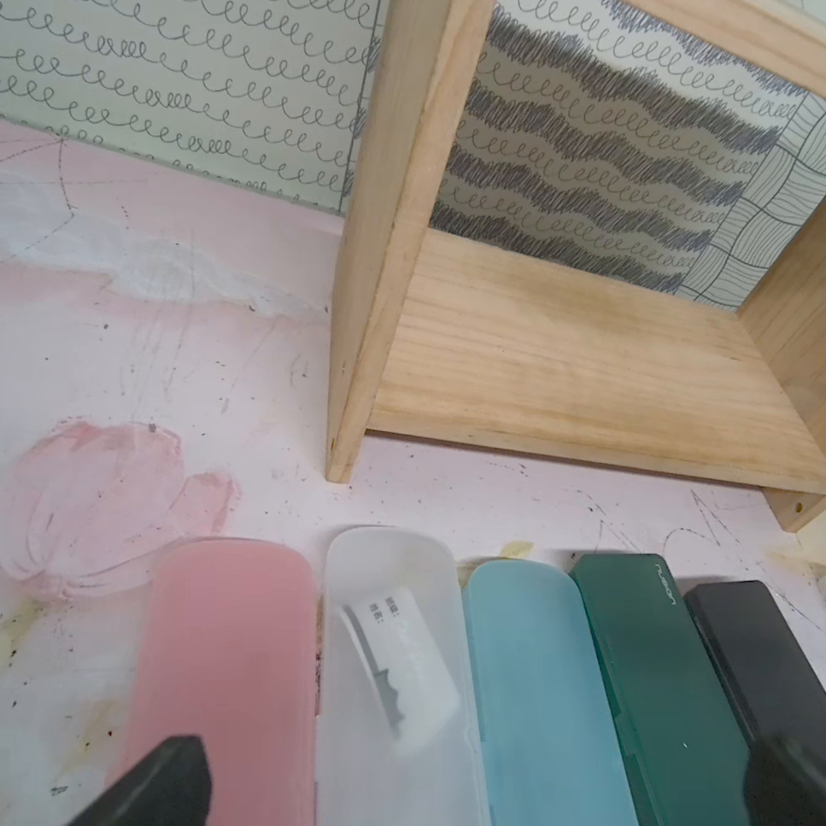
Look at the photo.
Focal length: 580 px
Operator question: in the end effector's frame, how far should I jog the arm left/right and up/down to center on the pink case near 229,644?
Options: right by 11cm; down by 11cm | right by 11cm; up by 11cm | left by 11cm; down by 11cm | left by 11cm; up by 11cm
left by 11cm; down by 11cm
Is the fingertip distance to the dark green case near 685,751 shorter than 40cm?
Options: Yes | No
Yes
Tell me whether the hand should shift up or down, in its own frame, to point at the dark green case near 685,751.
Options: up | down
down
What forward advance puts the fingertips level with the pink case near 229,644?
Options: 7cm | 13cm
13cm
